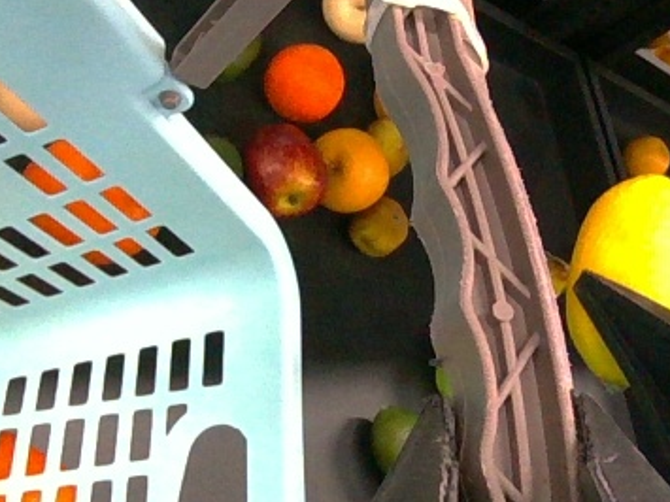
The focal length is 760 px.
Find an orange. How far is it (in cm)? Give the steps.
Pixel: (302, 80)
Endpoints: (265, 83), (344, 83)
Apparent span = 344 - 265 = 79 px
Physical span: about 7.7 cm
Depth = focal length * physical span / apparent span = 760 * 7.7 / 79 = 74.1 cm
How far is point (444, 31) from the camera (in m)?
0.12
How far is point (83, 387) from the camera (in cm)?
31.5
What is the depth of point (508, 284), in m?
0.10
